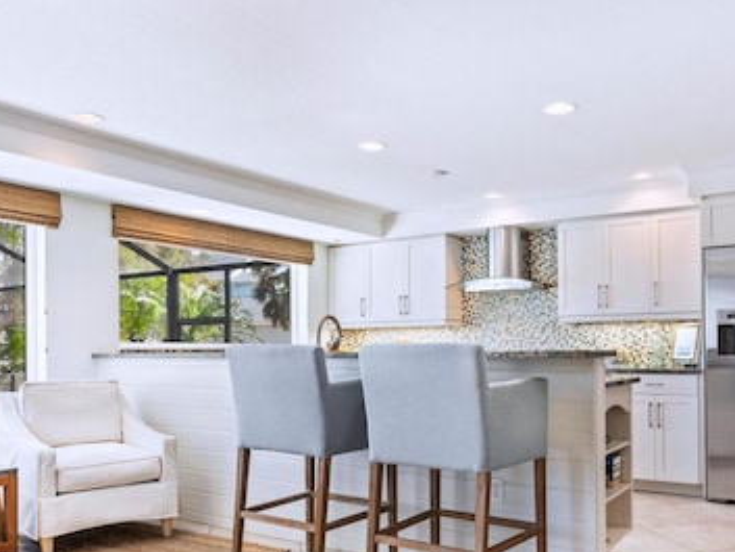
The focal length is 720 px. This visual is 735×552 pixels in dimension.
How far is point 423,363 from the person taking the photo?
8.16 feet

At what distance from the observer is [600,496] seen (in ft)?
9.10

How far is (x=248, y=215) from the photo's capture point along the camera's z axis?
5247 mm

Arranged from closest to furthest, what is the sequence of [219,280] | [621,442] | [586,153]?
[621,442] → [586,153] → [219,280]

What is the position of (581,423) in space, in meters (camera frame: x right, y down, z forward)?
(0.87, 0.60, 2.82)

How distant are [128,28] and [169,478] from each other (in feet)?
7.35

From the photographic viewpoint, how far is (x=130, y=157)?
4.29 meters

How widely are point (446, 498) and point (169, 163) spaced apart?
2651mm

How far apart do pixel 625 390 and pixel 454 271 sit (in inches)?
118

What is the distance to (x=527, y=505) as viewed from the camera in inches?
115

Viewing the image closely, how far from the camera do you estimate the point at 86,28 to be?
9.13 feet

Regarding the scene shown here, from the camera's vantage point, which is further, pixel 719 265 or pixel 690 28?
pixel 719 265

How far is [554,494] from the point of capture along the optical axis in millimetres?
2861

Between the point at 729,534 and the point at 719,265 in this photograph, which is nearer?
the point at 729,534

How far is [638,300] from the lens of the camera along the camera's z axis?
16.9ft

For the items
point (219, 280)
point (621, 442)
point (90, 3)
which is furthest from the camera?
point (219, 280)

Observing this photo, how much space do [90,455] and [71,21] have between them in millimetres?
2063

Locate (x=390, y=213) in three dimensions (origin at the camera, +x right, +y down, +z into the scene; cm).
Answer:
(21, -52, 632)

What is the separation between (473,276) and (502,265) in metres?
0.62

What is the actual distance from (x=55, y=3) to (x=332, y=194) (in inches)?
122

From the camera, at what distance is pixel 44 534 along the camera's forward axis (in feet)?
11.1

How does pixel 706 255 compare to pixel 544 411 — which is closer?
pixel 544 411

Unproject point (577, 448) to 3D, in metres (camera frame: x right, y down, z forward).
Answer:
(0.86, 0.70, 2.82)
